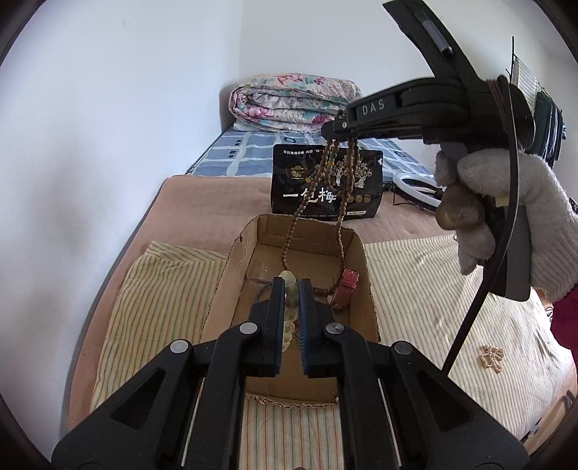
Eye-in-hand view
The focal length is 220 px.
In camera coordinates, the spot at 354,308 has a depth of 10.9 in.
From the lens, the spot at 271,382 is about 8.0 in away.
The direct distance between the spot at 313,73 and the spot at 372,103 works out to 61.4 in.
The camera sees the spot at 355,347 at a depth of 2.7 in.
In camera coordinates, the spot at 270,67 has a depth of 49.1 in.
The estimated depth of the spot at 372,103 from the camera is 4.4 in.
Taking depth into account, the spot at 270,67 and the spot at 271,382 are 65.3 in apart.
